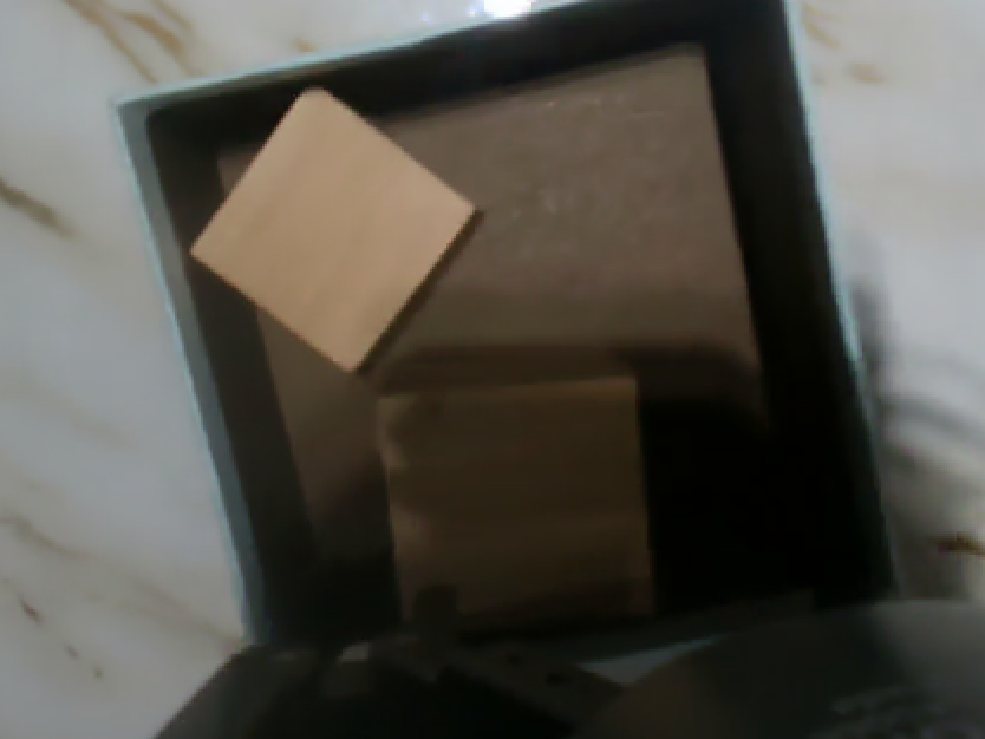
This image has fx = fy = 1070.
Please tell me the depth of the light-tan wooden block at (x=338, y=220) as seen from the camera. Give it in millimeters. approximately 249 millimeters
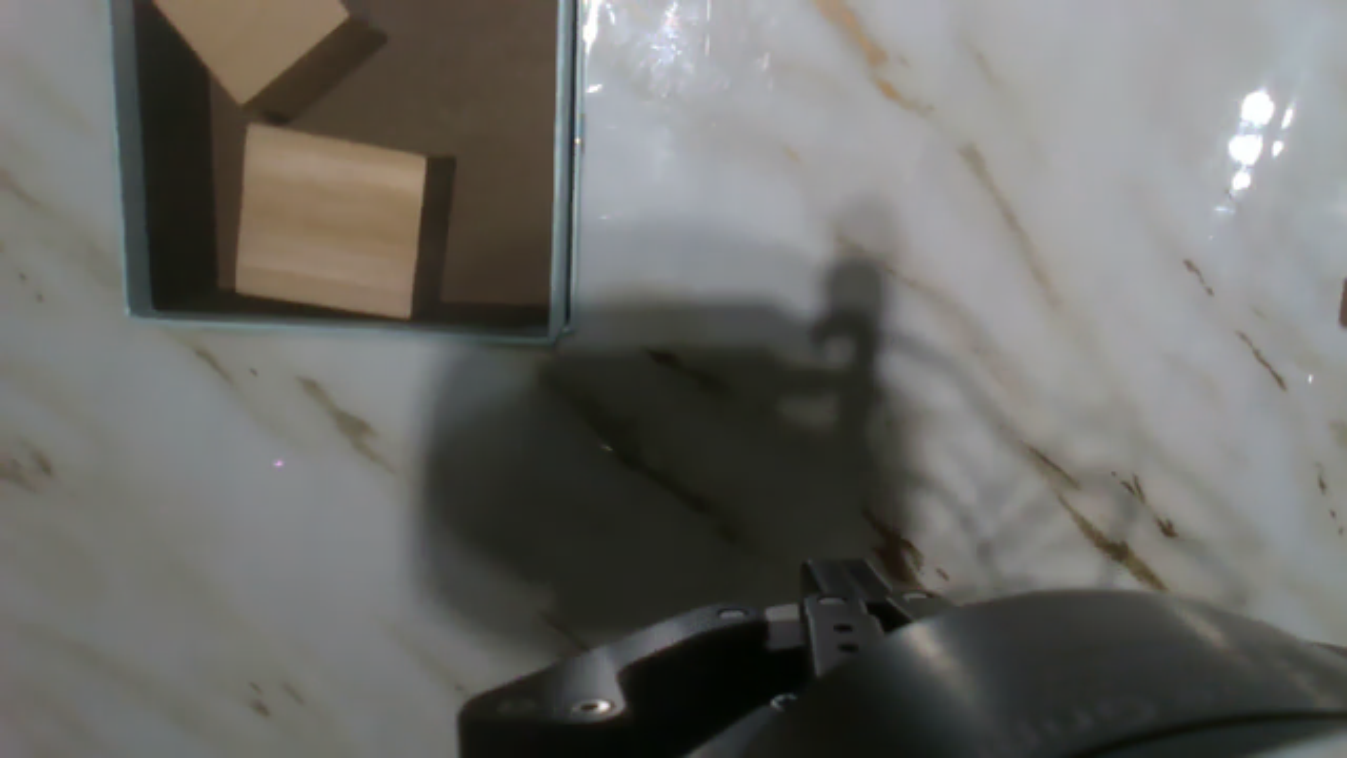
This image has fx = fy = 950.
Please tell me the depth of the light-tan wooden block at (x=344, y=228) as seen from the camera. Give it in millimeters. approximately 331 millimeters
